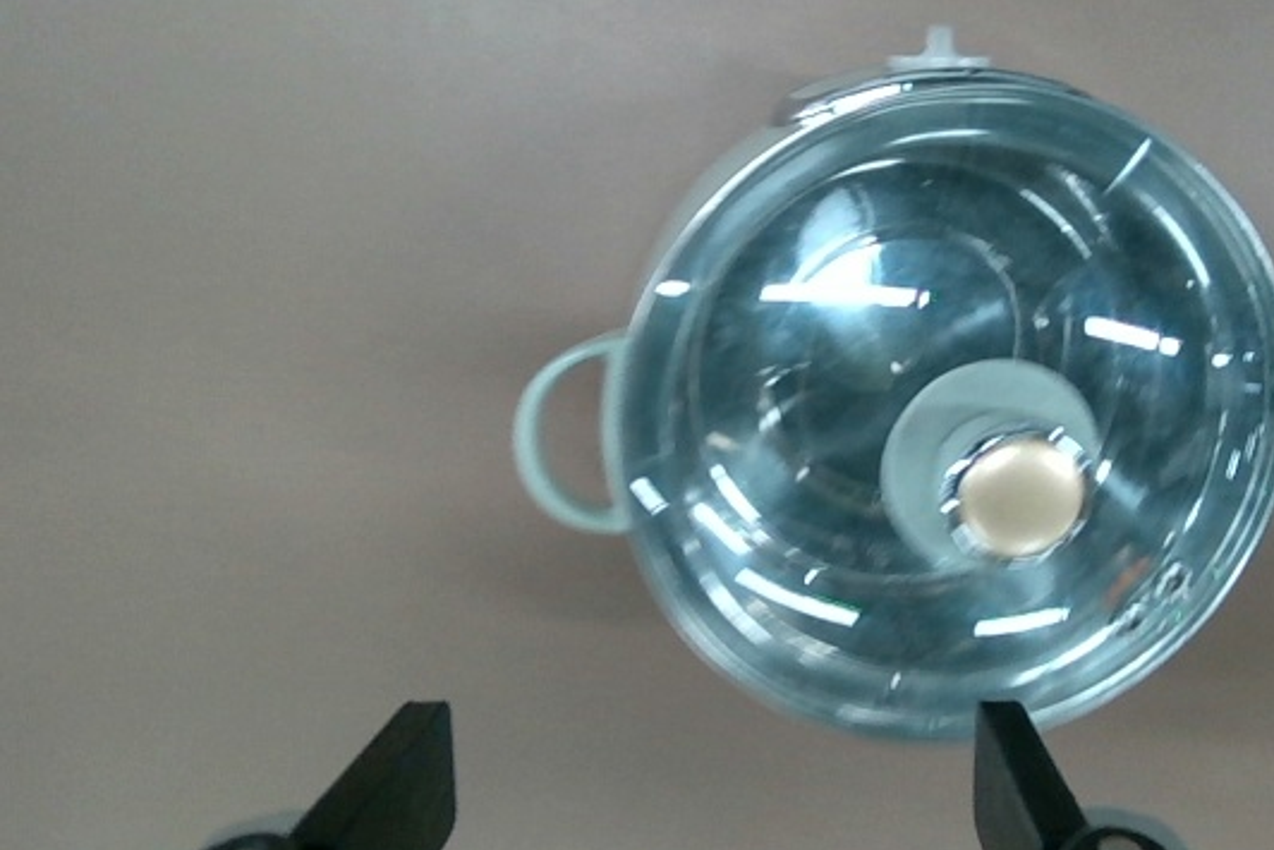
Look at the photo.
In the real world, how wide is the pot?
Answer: 227 millimetres.
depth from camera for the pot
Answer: 274 millimetres.
